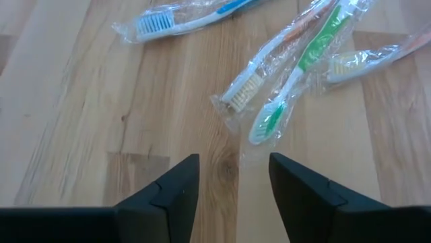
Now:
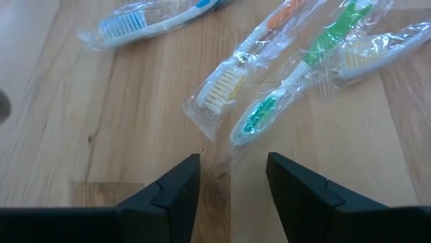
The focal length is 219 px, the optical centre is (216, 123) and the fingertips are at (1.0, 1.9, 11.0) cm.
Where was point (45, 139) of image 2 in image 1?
[83, 115]
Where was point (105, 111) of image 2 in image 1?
[136, 96]
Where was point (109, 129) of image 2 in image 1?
[139, 111]
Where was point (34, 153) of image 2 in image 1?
[74, 126]
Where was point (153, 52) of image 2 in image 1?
[178, 48]
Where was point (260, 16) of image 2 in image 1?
[270, 27]
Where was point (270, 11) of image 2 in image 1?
[282, 27]
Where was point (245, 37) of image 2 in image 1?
[258, 46]
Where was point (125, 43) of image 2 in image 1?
[155, 38]
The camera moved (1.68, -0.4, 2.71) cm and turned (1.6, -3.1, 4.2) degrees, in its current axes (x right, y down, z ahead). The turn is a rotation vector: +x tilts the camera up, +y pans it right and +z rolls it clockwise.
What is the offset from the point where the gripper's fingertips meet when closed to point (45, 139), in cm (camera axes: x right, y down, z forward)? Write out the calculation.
Same point in image 1: (83, 115)
Lens distortion: small
With the camera's turn undone = (83, 115) rotated by (-1.6, 3.1, -4.2) degrees = (99, 130)
Parallax in x = 99 - 45 = 54 px
Pixels from centre = 99 - 216 = -117 px
Depth = (focal length × move right - pixels from centre × move ahead) / parallax = (219 × 1.68 - (-117) × 2.71) / 54 = (367.92 - (-317.07)) / 54 = 684.99 / 54 = 12.7 cm
Right of the camera ≈ -10.1 cm
Down from the camera ≈ 0.9 cm
Offset = (right, down, depth) - fingertips = (-10.1, 0.9, 12.7) - (1.0, 1.9, 11.0) = (-11.1, -1.0, 1.7) cm
If I closed now, would that point be between the fingertips? no
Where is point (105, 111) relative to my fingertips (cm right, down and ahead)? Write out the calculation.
Same point in image 1: (136, 96)
Lens distortion: small
With the camera's turn undone = (136, 96) rotated by (-1.6, 3.1, -4.2) degrees = (148, 108)
Parallax in x = 148 - 105 = 43 px
Pixels from centre = 148 - 216 = -68 px
Depth = (focal length × move right - pixels from centre × move ahead) / parallax = (219 × 1.68 - (-68) × 2.71) / 43 = (367.92 - (-184.28)) / 43 = 552.2 / 43 = 12.8 cm
Right of the camera = (x - centre x) × depth / focal length = (105 - 216) × 12.8 / 219 = -6.5 cm
Down from the camera = (y - centre y) × depth / focal length = (111 - 123) × 12.8 / 219 = -0.7 cm
Offset = (right, down, depth) - fingertips = (-6.5, -0.7, 12.8) - (1.0, 1.9, 11.0) = (-7.5, -2.6, 1.8) cm
If I closed now, would that point be between the fingertips? no
